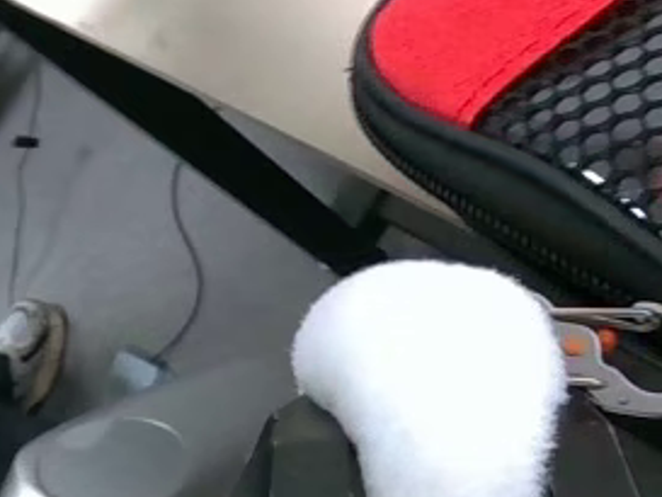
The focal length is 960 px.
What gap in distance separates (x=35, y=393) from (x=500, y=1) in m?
1.222

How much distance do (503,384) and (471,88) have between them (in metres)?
0.099

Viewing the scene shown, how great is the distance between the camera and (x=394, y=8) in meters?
0.181

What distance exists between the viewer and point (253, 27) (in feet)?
0.771

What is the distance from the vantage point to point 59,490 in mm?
349

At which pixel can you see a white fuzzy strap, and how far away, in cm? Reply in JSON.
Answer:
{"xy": [447, 374], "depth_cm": 7.3}

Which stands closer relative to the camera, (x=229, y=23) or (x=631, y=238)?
(x=631, y=238)

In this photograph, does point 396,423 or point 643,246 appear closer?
point 396,423

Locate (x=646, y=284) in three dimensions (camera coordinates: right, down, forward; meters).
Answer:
(0.046, 0.005, 0.142)

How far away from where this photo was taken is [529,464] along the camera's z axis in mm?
69

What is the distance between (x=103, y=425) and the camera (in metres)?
0.386

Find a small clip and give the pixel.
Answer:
(629, 352)

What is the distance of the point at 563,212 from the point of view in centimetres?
15.1

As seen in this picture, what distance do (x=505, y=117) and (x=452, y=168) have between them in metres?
0.012

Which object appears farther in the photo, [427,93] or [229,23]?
[229,23]

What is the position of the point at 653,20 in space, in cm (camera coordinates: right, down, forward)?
(5.1, -3.6, 15.6)

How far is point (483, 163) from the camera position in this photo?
6.31 inches

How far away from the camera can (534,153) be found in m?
0.155
